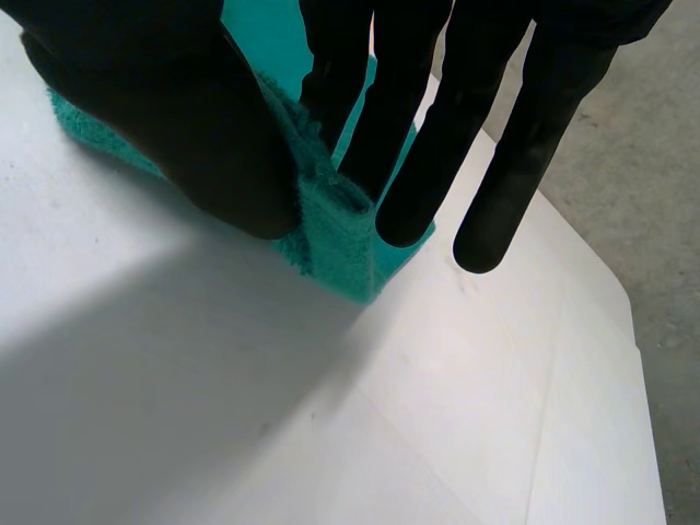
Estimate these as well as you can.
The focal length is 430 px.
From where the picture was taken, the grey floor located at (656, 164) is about 564 mm away.
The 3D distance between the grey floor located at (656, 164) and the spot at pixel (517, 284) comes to 346 mm.
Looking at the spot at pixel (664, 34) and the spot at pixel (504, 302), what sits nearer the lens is the spot at pixel (504, 302).
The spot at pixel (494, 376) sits 281 mm from the camera.
